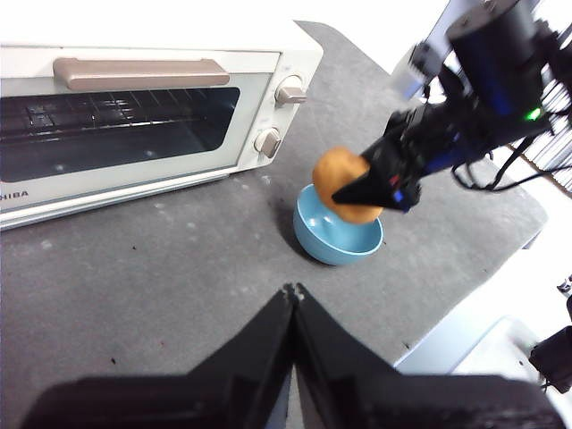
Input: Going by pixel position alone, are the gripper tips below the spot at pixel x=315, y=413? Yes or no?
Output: no
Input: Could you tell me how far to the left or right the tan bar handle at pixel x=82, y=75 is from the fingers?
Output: 146 millimetres to the left
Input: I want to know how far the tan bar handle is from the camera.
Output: 281 millimetres
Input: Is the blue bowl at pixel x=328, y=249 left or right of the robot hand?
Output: right
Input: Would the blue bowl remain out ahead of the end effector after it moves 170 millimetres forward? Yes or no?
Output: yes
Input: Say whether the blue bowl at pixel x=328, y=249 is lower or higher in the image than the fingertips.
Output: higher
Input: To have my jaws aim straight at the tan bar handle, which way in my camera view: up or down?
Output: up
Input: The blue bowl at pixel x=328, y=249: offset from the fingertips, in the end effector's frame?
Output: 40 millimetres to the right, 130 millimetres down and 318 millimetres forward
